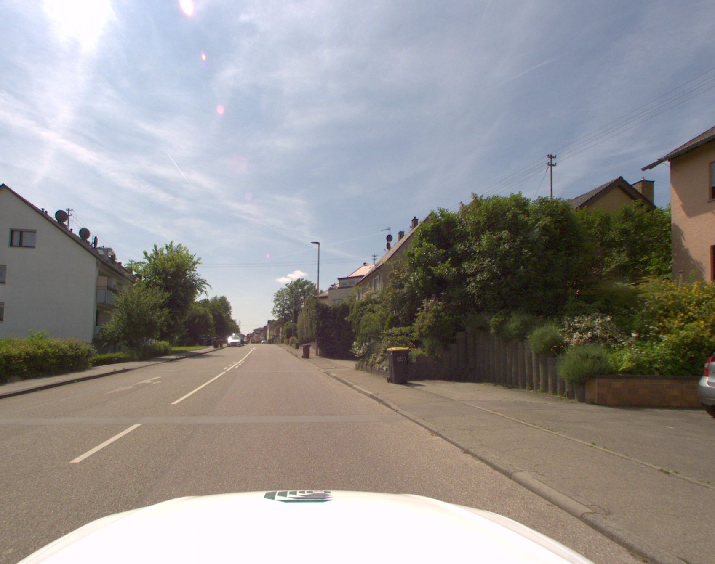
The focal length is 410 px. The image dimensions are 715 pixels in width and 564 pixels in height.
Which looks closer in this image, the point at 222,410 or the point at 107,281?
the point at 222,410

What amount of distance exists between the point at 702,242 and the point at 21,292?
1427 inches

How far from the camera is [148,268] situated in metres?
33.4

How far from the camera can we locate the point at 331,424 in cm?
694

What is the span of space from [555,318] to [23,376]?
53.3 ft

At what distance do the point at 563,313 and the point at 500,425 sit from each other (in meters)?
6.98

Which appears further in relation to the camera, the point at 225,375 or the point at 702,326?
the point at 225,375

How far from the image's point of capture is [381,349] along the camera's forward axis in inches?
614

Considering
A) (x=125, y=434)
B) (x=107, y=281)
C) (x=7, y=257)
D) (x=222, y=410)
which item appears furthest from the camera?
(x=107, y=281)

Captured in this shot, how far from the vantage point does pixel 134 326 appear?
23912 millimetres

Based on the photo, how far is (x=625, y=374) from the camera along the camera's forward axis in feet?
32.3

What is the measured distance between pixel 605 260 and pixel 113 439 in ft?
66.1

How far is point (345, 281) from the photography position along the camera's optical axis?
66000 millimetres

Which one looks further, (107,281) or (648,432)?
(107,281)

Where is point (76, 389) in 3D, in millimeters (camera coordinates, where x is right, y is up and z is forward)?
(-8499, -3142, 10884)

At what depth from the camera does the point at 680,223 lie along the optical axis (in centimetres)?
1702

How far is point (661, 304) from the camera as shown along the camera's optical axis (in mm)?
11916

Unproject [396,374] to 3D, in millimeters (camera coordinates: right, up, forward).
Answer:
(1084, -2754, 12323)

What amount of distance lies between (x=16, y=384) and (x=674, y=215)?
23.1 m

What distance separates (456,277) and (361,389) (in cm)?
576

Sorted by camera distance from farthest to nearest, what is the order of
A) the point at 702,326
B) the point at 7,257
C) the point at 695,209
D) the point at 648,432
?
the point at 7,257, the point at 695,209, the point at 702,326, the point at 648,432

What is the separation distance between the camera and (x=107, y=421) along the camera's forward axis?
21.9 ft

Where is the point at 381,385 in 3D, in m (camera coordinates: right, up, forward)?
(0.64, -2.99, 11.83)
